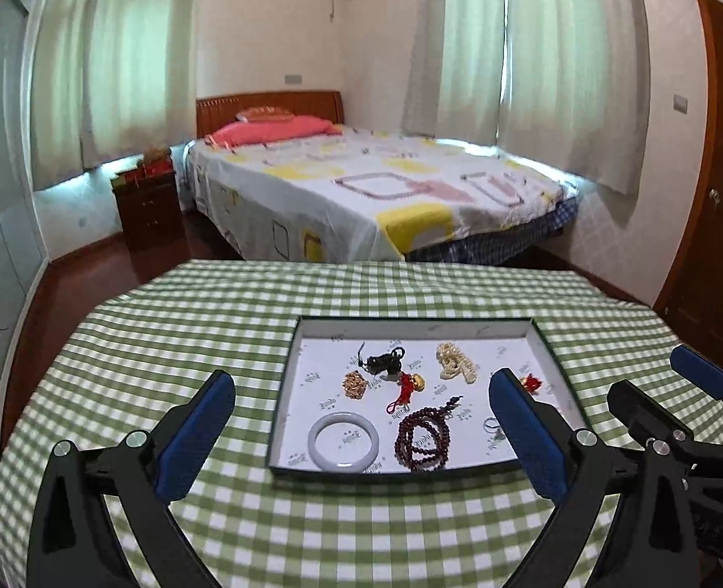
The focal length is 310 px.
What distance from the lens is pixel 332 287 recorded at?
513 millimetres

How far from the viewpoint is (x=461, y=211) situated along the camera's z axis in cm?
73.3

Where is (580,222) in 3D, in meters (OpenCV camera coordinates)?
(1.245, -0.401, 1.405)

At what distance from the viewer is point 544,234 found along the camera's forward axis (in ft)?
4.089

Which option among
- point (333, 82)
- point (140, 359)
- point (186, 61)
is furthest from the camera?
point (333, 82)

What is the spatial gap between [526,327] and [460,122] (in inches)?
68.95

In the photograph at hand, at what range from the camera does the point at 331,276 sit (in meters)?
0.544

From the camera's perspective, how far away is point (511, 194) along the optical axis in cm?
105.0

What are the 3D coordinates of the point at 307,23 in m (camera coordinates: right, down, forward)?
(-0.494, -2.414, 1.949)

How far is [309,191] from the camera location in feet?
2.423

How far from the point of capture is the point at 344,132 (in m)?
2.206

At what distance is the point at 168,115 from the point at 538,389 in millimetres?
2487

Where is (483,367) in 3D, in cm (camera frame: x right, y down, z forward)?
(15.5, 9.5, 36.8)

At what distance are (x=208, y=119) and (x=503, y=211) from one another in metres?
2.161

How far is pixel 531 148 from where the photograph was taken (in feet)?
4.646

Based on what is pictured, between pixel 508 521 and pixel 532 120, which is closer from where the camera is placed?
pixel 508 521

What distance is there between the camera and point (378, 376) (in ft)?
1.174

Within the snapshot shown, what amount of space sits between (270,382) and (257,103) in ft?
8.167

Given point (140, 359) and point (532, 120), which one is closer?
point (140, 359)

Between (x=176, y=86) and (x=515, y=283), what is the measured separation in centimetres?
238.1

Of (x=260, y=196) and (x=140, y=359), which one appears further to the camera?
(x=260, y=196)

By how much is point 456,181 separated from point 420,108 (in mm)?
1294

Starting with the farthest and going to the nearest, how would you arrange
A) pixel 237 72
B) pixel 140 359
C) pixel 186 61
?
pixel 237 72 → pixel 186 61 → pixel 140 359
